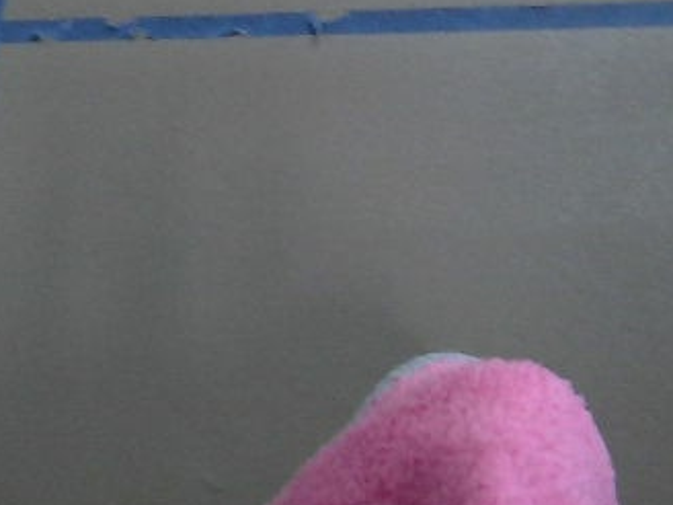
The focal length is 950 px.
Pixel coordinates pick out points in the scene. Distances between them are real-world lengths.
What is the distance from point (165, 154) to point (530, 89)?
0.13m

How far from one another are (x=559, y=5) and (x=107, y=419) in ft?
0.68

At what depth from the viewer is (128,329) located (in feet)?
1.00

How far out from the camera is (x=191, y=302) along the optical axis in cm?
30.8

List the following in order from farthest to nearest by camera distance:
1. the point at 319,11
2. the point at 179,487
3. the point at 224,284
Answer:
1. the point at 319,11
2. the point at 224,284
3. the point at 179,487

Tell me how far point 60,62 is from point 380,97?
119mm

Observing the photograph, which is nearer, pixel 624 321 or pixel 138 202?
pixel 624 321

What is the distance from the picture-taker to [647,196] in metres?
0.30

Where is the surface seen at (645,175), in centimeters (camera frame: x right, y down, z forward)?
(9.8, -2.4, 30.7)

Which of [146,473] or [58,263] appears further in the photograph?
[58,263]

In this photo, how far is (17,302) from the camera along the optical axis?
1.027ft

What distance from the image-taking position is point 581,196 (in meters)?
0.31

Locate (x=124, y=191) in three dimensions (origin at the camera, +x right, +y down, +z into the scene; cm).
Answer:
(-7.3, -2.1, 32.4)

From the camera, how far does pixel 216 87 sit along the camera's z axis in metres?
0.34

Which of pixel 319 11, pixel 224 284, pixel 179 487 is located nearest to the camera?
pixel 179 487

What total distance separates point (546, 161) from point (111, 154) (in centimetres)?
14.8

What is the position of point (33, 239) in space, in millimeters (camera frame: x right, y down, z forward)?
(-104, -5, 321)

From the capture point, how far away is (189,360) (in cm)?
30.0

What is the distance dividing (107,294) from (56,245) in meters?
0.03

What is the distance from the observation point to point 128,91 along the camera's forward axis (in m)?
0.34

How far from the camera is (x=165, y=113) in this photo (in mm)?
333

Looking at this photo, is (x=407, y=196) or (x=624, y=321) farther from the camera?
(x=407, y=196)

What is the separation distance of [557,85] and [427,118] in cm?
4.4
